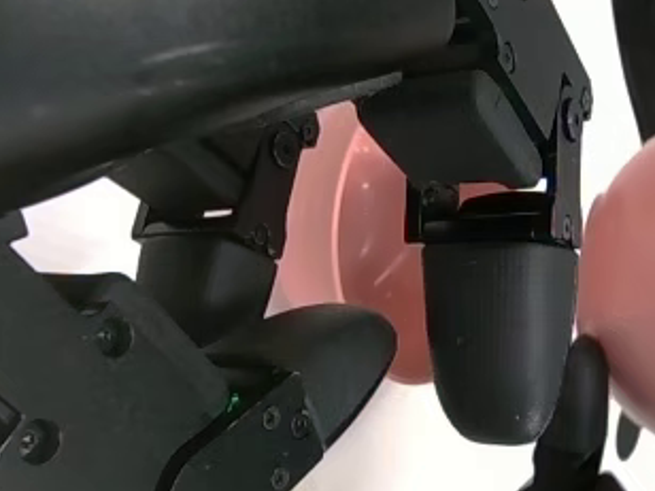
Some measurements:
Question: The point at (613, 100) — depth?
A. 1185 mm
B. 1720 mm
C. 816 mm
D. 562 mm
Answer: D

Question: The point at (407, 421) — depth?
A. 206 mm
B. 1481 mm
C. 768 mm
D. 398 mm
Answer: D

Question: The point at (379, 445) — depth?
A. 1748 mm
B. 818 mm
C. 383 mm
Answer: C

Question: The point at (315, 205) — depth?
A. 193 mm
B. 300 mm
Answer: B

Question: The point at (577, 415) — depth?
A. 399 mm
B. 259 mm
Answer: B

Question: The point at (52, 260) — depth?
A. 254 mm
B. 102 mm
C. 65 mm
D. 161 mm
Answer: A

